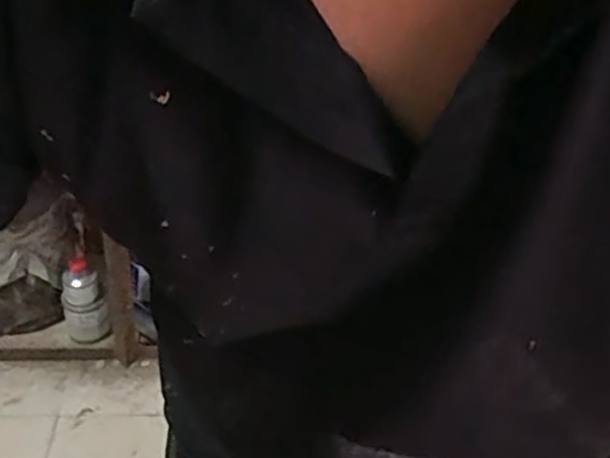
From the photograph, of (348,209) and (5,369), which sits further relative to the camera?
(5,369)

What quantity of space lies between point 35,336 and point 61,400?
19.4cm

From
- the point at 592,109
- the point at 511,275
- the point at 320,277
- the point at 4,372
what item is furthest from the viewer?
the point at 4,372

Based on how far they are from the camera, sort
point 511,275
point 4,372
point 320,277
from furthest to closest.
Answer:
point 4,372, point 320,277, point 511,275

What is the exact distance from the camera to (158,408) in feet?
5.060

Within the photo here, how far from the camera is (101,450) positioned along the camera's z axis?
1.440 metres

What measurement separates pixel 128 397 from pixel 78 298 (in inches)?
9.73

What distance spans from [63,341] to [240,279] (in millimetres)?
1504

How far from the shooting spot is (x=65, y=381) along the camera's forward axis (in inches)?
61.67

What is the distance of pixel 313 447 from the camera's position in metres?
0.379

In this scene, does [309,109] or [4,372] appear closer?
[309,109]

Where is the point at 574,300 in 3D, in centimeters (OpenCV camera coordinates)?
(9.6, 2.6, 25.4)

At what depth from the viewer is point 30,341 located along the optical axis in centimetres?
162.0

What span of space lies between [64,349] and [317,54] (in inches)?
61.97

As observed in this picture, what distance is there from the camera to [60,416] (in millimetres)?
1487

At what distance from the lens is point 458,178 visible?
0.233 metres

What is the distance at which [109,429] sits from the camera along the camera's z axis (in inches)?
58.21

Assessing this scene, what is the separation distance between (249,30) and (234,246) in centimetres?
8.9

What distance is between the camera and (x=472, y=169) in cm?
23.0

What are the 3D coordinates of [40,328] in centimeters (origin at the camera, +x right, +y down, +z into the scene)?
(-62.8, 23.7, 164.8)

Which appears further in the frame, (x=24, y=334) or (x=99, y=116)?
(x=24, y=334)

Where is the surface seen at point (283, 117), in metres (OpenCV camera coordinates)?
(-0.007, -0.036, 0.224)

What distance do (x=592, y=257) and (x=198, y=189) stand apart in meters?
0.141
